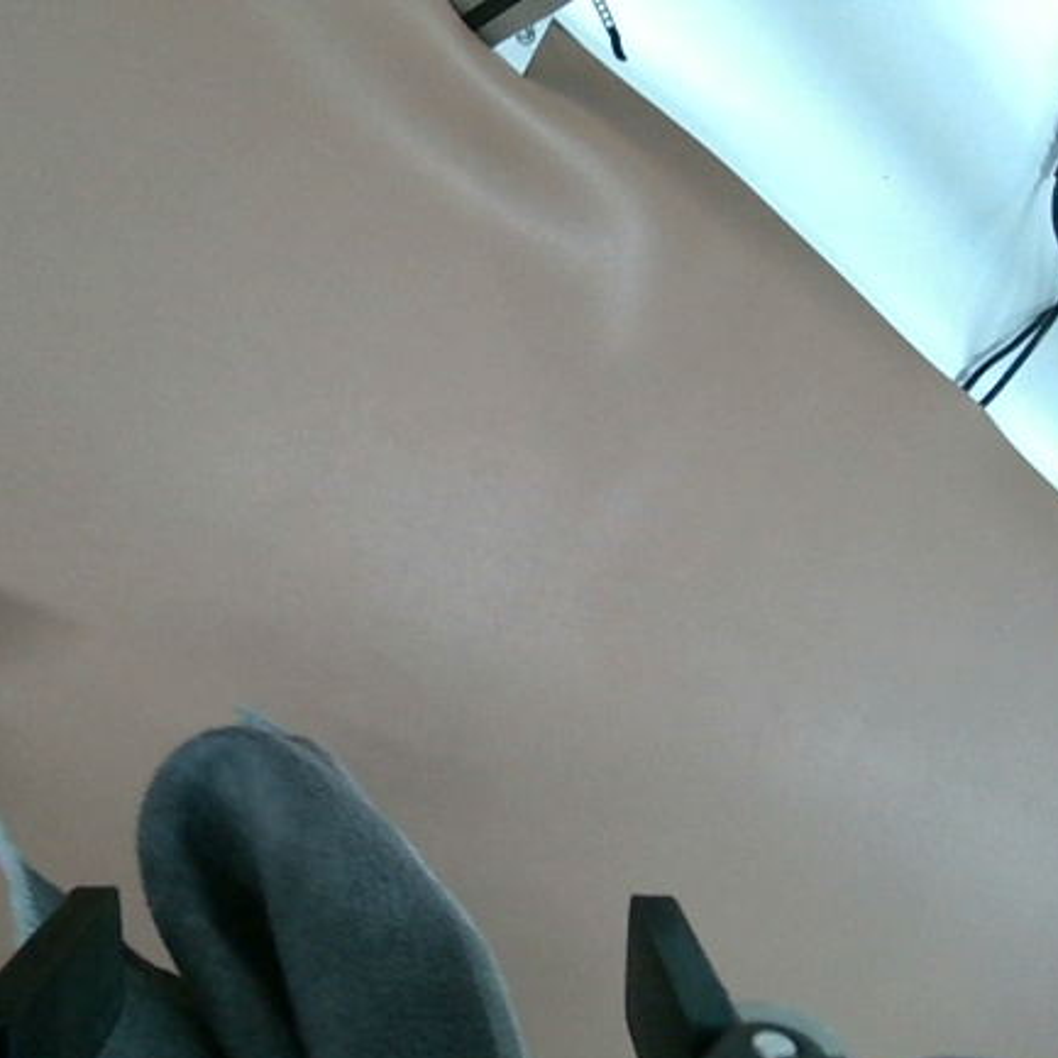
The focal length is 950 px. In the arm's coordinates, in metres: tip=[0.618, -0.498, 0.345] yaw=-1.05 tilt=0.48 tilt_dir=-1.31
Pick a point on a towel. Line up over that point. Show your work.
Towel: at (333, 1027)
Where the gripper would land: (355, 929)
Offset right in the picture ≈ -0.007 m
Offset up in the picture ≈ -0.014 m
Picture right, in the arm's axes = (cos(yaw), sin(yaw)) = (cos(-1.05), sin(-1.05)) = (0.498, -0.867)
Picture up, in the arm's axes = (-sin(yaw), cos(yaw)) = (0.867, 0.498)
Move = offset right · picture right + offset up · picture up = -0.007 · (0.498, -0.867) + (-0.014) · (0.867, 0.498) = (-0.016, -0.001) m
New position = tip + move = (0.618, -0.498) + (-0.016, -0.001) = (0.602, -0.499) m
Length of the move = √((-0.016)² + (-0.001)²) = 0.016 m
Lined up before moving (within 0.02 m)? 0.016 < 0.02, so yes
